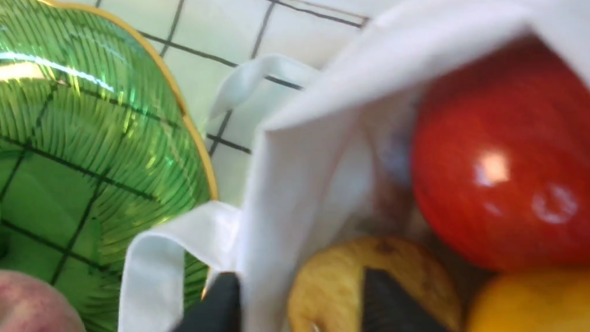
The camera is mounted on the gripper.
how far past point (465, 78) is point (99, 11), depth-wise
Just about 9 centimetres.
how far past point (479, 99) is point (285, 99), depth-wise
Just about 12 centimetres.
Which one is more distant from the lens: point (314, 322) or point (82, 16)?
Point (82, 16) lies farther out.
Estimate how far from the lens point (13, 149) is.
26 centimetres, roughly.
